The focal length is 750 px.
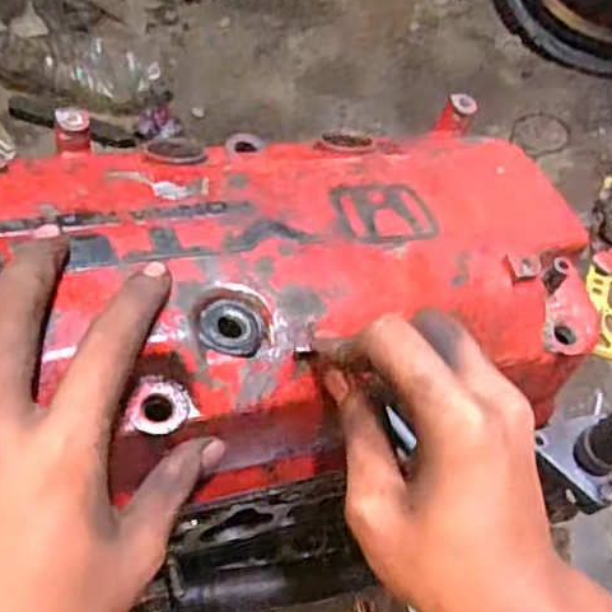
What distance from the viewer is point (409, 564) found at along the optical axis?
10.29 inches

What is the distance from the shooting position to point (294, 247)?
340mm

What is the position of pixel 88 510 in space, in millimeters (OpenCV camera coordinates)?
(-73, 69, 242)

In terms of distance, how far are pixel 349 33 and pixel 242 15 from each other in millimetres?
183

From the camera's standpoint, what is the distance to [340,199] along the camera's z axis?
36.8 cm

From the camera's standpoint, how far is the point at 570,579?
273 millimetres

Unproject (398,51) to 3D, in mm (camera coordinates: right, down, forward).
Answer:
(147, -380, 1277)

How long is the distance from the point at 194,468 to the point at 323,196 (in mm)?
145

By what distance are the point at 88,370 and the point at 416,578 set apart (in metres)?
0.139

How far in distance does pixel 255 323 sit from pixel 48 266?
81 mm

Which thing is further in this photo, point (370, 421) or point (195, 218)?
point (195, 218)

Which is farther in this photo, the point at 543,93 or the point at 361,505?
the point at 543,93

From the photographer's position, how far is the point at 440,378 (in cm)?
26.0

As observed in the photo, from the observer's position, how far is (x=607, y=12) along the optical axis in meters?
1.249

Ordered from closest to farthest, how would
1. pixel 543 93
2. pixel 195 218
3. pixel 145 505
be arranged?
pixel 145 505
pixel 195 218
pixel 543 93

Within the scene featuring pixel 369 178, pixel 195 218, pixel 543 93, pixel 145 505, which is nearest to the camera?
pixel 145 505

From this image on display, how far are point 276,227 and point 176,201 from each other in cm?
4.6

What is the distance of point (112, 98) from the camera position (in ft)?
3.889

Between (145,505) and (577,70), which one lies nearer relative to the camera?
(145,505)

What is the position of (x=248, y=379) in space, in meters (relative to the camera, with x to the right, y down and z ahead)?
(-0.023, 0.032, 0.306)

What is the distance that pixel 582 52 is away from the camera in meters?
1.268

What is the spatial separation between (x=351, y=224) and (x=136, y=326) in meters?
0.123

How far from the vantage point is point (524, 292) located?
35.6 centimetres
